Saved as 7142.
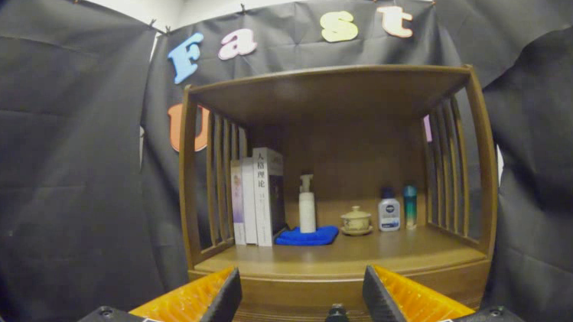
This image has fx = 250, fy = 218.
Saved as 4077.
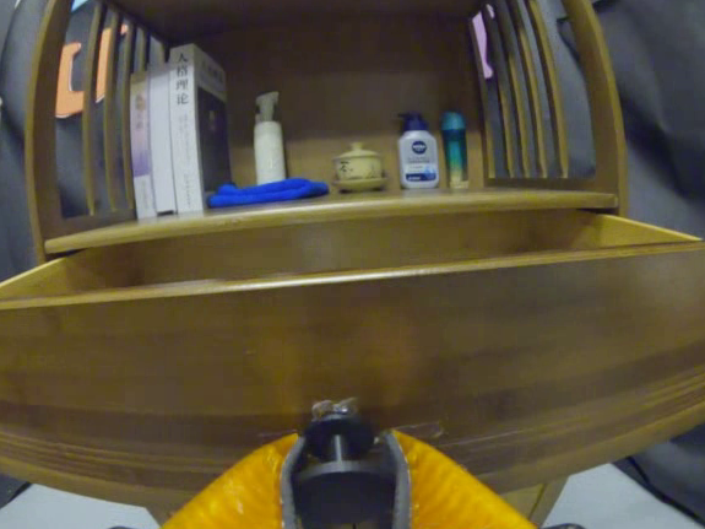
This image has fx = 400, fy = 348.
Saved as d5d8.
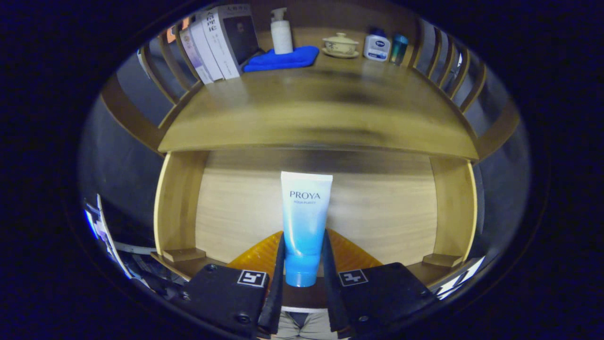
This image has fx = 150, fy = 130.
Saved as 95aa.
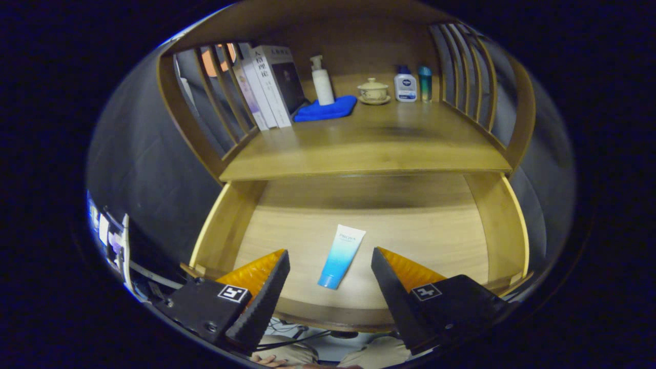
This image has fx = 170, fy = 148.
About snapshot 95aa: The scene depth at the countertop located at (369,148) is 231 mm.
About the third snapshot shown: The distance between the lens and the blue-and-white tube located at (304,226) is 113 mm.
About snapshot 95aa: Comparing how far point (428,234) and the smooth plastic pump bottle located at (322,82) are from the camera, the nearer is point (428,234).
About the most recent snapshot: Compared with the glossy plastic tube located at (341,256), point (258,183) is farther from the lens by 132 mm.
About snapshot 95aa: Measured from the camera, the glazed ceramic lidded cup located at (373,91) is 332 mm away.
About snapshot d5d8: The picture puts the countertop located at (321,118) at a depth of 151 mm.
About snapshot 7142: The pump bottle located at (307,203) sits 662 mm from the camera.
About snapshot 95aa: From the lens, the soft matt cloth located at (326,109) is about 348 mm away.
